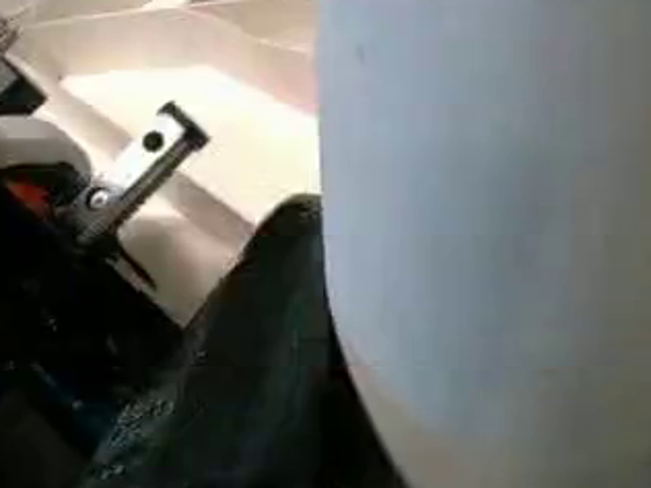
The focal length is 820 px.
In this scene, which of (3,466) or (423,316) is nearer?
(423,316)

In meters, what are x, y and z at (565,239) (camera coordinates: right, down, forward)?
(0.016, 0.000, 0.054)

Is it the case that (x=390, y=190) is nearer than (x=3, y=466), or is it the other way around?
(x=390, y=190)

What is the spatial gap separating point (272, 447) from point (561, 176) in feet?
0.089

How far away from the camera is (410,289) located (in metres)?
0.061

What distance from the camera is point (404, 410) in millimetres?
68

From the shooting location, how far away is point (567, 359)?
2.36 inches

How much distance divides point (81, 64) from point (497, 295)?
0.345 metres

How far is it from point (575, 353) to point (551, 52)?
24 millimetres

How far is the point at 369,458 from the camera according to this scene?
0.075 meters

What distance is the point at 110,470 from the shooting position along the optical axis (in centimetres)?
5.8

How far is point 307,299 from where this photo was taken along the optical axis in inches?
2.84

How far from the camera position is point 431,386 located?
0.065 m

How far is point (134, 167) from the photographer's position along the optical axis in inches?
7.94

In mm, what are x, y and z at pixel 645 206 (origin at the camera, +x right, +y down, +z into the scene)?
(21, -2, 53)

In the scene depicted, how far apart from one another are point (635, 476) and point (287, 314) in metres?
0.033

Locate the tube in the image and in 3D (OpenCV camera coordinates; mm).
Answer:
(563,87), at (14, -9, 48)

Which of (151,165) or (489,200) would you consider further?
(151,165)
